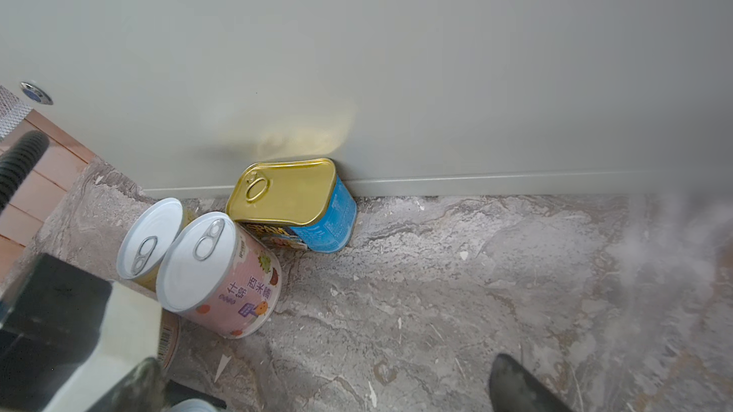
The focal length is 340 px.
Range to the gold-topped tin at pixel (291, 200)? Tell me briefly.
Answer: I'd estimate 10.0in.
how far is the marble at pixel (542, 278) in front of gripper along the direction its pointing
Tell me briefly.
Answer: Still 3.4in.
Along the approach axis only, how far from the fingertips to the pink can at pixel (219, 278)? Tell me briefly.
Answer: The pink can at pixel (219, 278) is 4.5in ahead.
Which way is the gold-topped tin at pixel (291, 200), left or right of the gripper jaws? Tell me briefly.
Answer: Left, judging by the image.
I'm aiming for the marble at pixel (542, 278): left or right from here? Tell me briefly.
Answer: Right, judging by the image.
